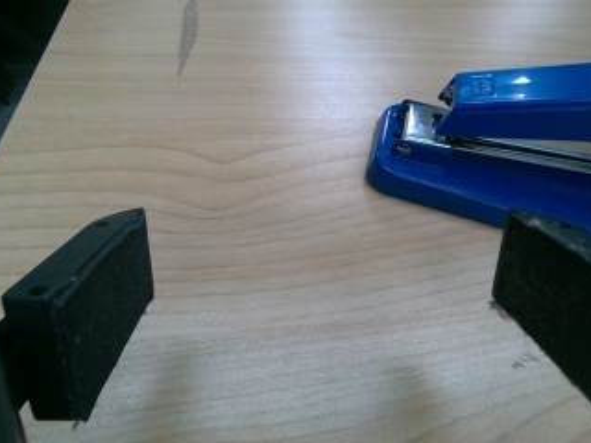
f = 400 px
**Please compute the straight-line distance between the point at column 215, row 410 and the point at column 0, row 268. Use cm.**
about 8.3 cm

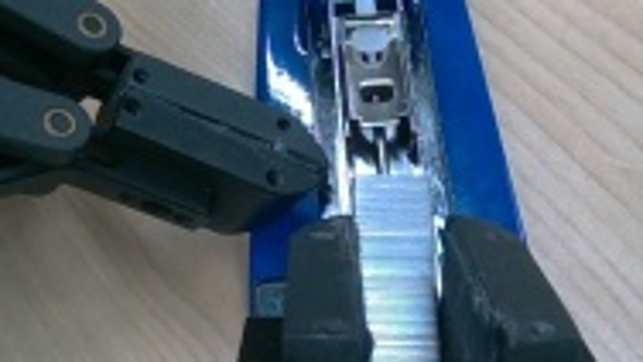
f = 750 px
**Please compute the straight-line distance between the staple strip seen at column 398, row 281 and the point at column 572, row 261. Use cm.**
about 7.6 cm

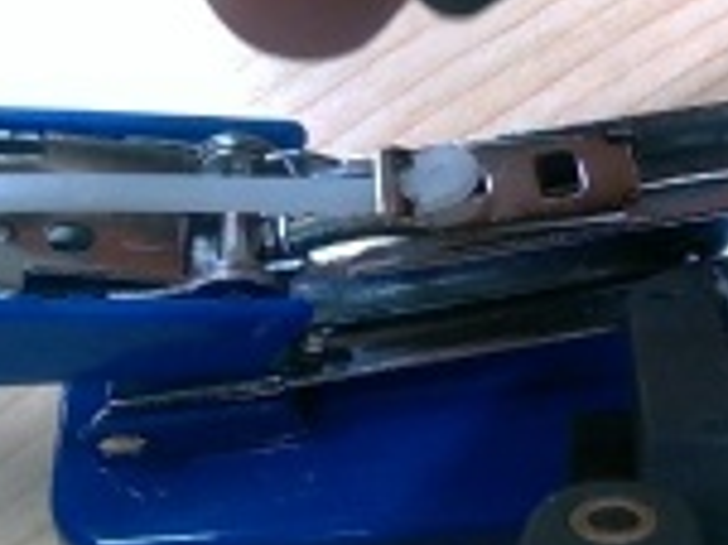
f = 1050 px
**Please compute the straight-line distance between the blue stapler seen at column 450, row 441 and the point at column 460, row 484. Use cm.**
about 0.5 cm

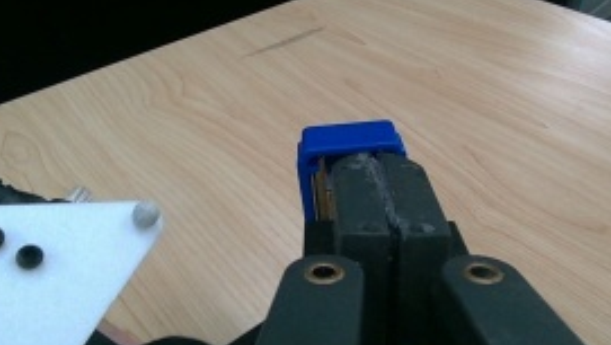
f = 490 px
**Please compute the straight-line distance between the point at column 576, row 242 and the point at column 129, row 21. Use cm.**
about 71.2 cm

